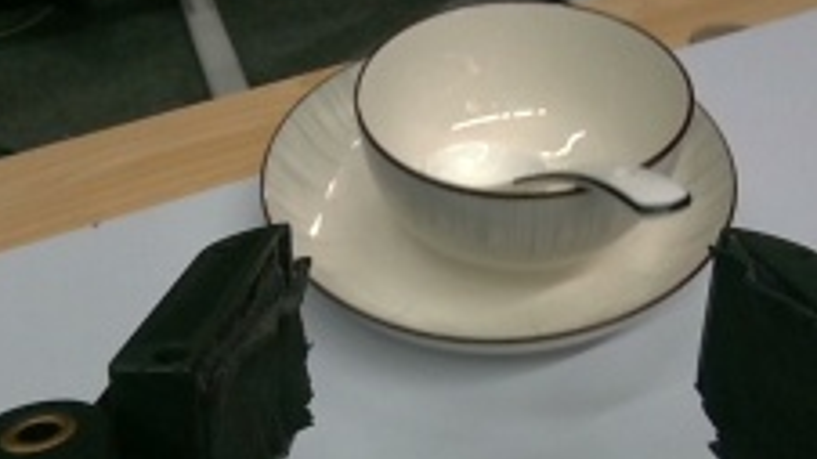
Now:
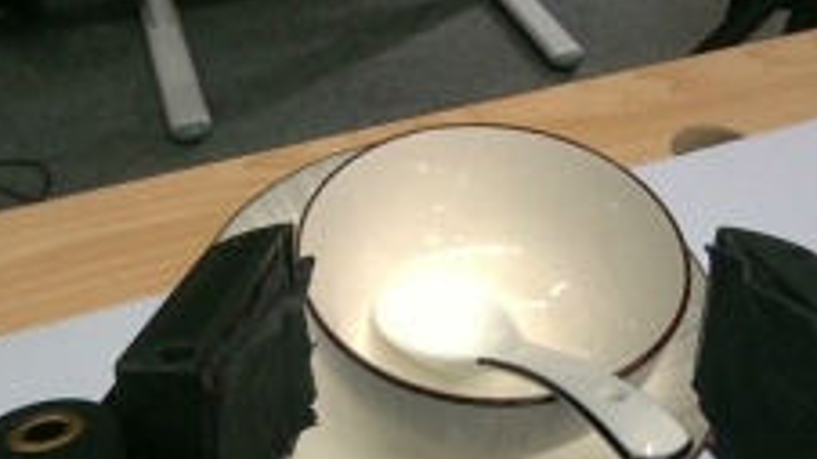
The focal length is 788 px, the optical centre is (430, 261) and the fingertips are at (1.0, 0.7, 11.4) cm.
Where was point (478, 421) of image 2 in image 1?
[516, 218]
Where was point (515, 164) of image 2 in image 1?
[537, 34]
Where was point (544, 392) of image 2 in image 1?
[572, 185]
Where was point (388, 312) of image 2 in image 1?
[434, 168]
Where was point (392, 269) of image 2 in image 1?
[435, 133]
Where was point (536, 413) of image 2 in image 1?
[566, 206]
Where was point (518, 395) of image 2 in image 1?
[549, 190]
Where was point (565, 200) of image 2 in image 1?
[583, 60]
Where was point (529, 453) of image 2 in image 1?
[563, 255]
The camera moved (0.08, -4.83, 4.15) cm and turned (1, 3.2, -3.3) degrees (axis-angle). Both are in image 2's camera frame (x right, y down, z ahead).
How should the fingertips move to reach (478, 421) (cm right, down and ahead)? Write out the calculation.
In image 1: (516, 218)
Lens distortion: small
Corrected for the turn = (516, 218) rotated by (-1, -3.2, 3.3) degrees = (474, 236)
Disparity in y = 236 − 421 = -185 px
Pixels from centre = 236 − 261 = -25 px
Depth = (focal length × move down − pixels from centre × move ahead) / disparity = (788 × (-4.83) − (-25) × 4.15) / (-185) = (-3806.04 − (-103.75)) / (-185) = -3702.29 / (-185) = 20.0 cm
Right of the camera = (x − centre x) × depth / focal length = (478 − 430) × 20.0 / 788 = 1.2 cm
Down from the camera = (y − centre y) × depth / focal length = (421 − 261) × 20.0 / 788 = 4.1 cm
Offset = (right, down, depth) − fingertips = (1.2, 4.1, 20.0) − (1.0, 0.7, 11.4) = (0.2, 3.4, 8.6) cm
Between the fingers? no
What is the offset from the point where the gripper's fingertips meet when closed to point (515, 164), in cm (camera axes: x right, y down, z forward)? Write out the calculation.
In image 1: (537, 34)
Lens distortion: small
Corrected for the turn = (537, 34) rotated by (-1, -3.2, 3.3) degrees = (504, 55)
Disparity in y = 55 − 164 = -109 px
Pixels from centre = 55 − 261 = -206 px
Depth = (focal length × move down − pixels from centre × move ahead) / disparity = (788 × (-4.83) − (-206) × 4.15) / (-109) = (-3806.04 − (-854.9)) / (-109) = -2951.14 / (-109) = 27.1 cm
Right of the camera = (x − centre x) × depth / focal length = (515 − 430) × 27.1 / 788 = 2.9 cm
Down from the camera = (y − centre y) × depth / focal length = (164 − 261) × 27.1 / 788 = -3.3 cm
Offset = (right, down, depth) − fingertips = (2.9, -3.3, 27.1) − (1.0, 0.7, 11.4) = (1.9, -4.0, 15.7) cm
Between the fingers? no
